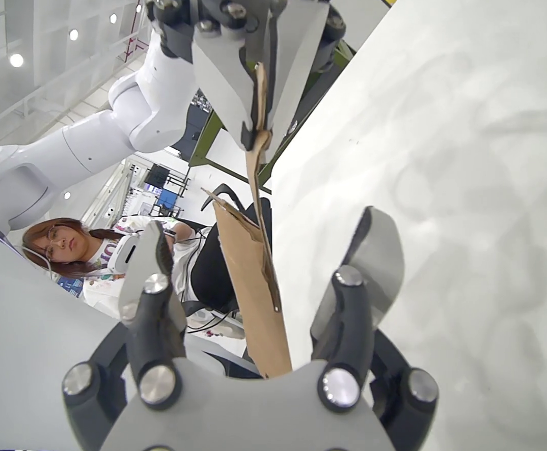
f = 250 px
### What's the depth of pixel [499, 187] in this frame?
19 centimeters

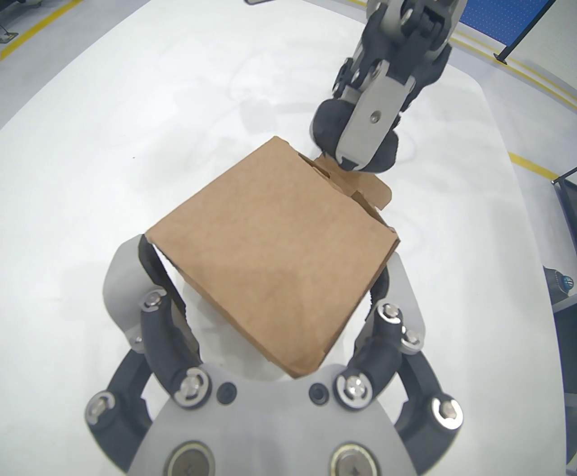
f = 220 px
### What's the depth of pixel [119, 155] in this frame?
18 centimeters

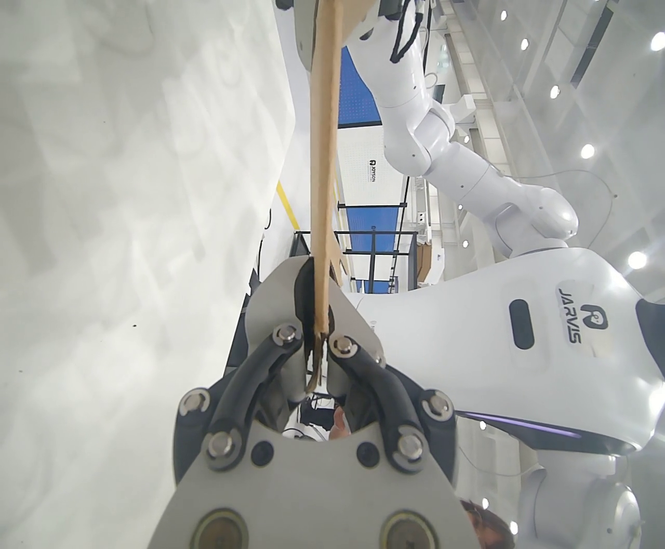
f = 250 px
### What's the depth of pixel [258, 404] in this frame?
7 centimeters

